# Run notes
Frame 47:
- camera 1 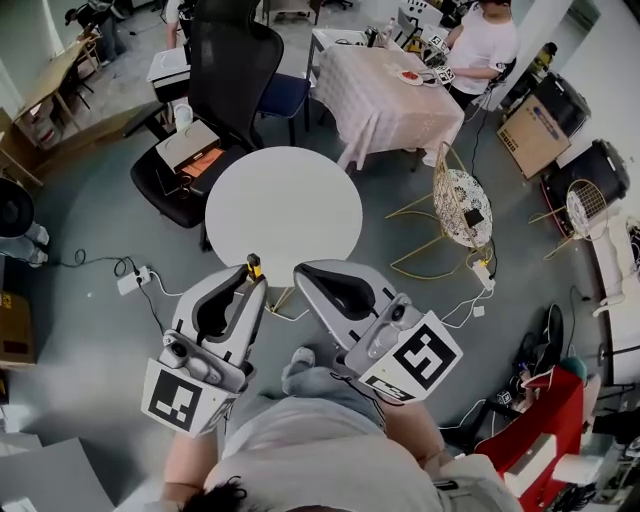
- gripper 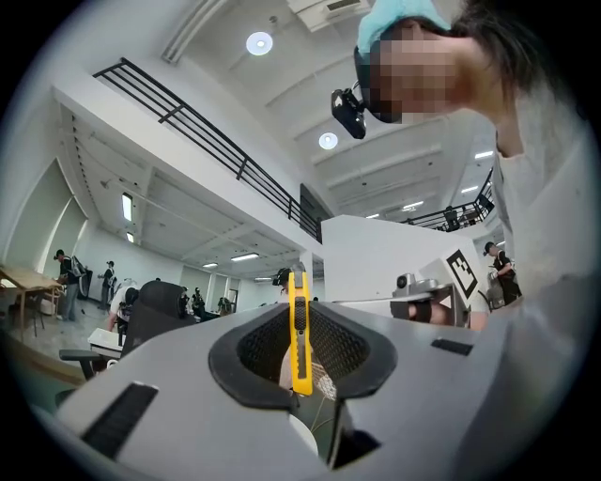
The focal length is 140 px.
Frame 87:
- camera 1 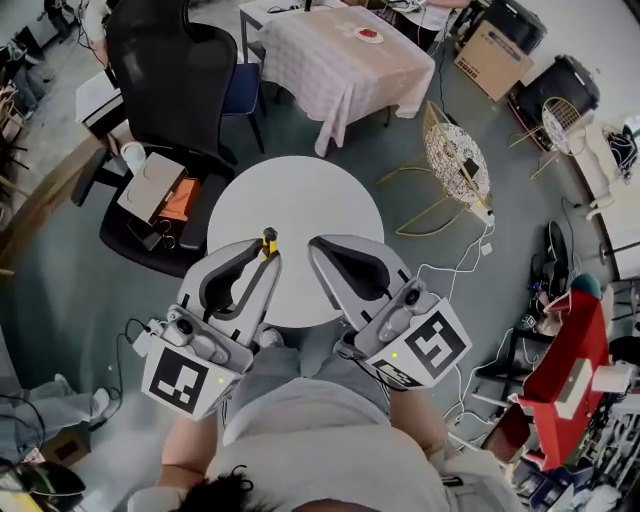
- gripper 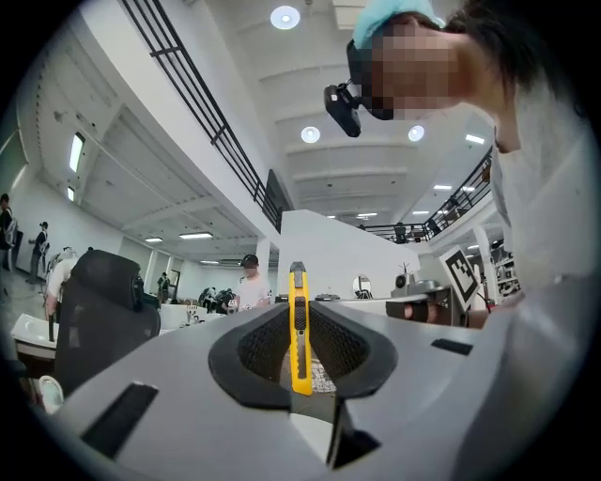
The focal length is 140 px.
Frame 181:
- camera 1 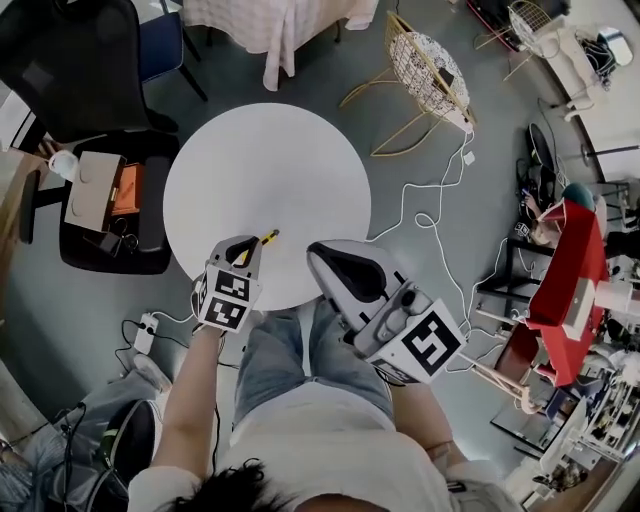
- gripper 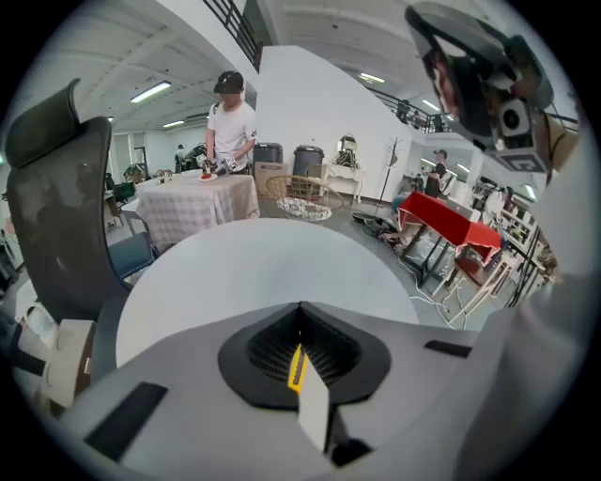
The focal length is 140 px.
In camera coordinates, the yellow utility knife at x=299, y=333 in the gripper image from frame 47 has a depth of 10cm.
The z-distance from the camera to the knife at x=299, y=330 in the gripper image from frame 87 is 10cm.
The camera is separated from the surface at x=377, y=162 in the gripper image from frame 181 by 289cm.
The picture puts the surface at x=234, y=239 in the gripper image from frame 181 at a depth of 31cm.
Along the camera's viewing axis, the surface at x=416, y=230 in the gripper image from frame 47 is 292cm out.
